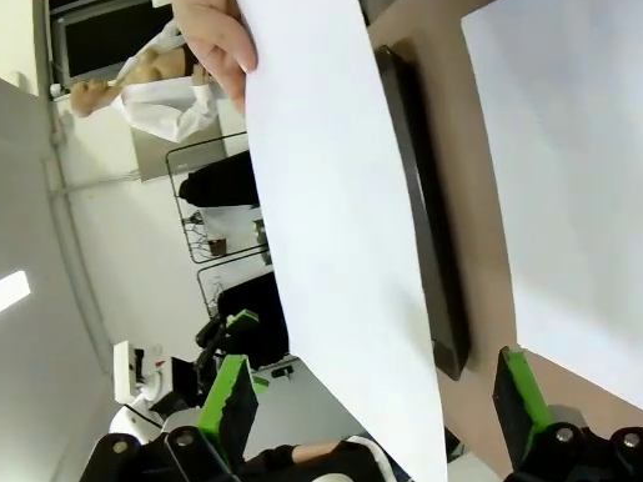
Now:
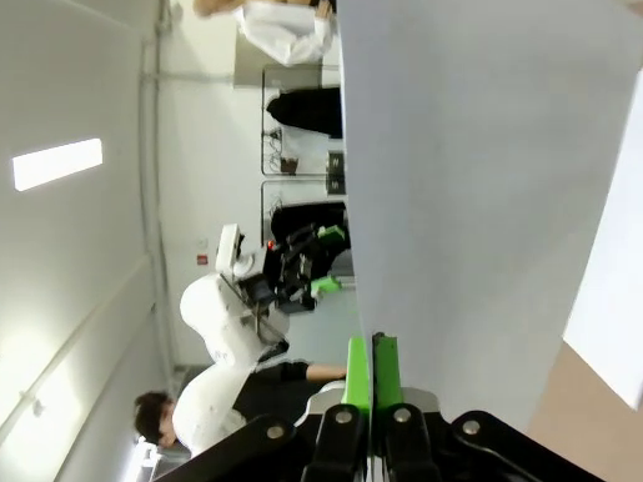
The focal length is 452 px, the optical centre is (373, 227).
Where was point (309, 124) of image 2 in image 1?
[225, 200]
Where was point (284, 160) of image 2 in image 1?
[212, 243]
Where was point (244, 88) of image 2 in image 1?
[152, 180]
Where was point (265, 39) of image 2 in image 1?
[150, 121]
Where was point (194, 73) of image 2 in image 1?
[99, 177]
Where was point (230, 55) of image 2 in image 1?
[130, 150]
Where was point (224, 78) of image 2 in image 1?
[130, 175]
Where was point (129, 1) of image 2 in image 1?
[17, 121]
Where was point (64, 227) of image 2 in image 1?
[10, 370]
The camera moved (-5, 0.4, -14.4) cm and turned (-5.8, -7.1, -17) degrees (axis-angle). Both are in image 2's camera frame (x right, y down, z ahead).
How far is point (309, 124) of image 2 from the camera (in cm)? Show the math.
In image 1: (225, 200)
Lens distortion: small
Corrected for the turn = (225, 200) rotated by (5.8, 7.1, 17) degrees = (303, 122)
Disparity in x = 303 - 309 = -6 px, too small to triangulate
Depth ~ 410.7 cm
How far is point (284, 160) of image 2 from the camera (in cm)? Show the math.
In image 1: (212, 243)
Lens distortion: too large to triangulate
Depth ~ 445.7 cm
